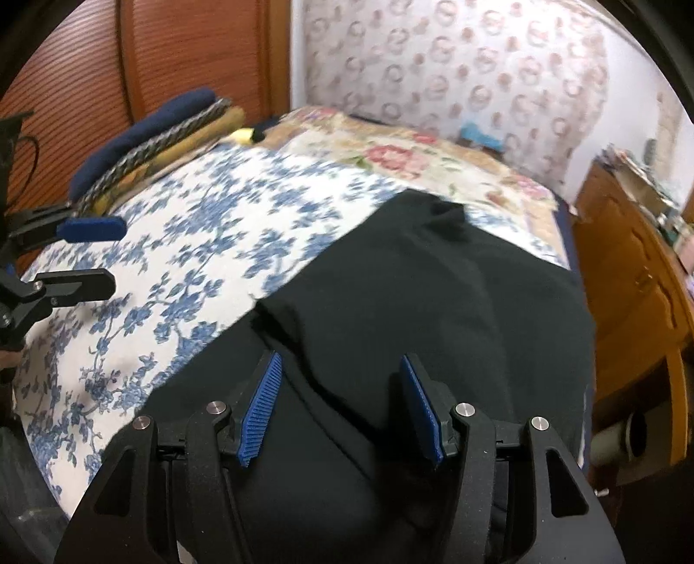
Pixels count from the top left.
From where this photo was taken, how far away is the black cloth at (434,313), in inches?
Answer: around 6.1 inches
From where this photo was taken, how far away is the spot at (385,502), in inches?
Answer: around 3.7 inches
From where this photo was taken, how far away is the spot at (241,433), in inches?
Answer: around 2.8 inches
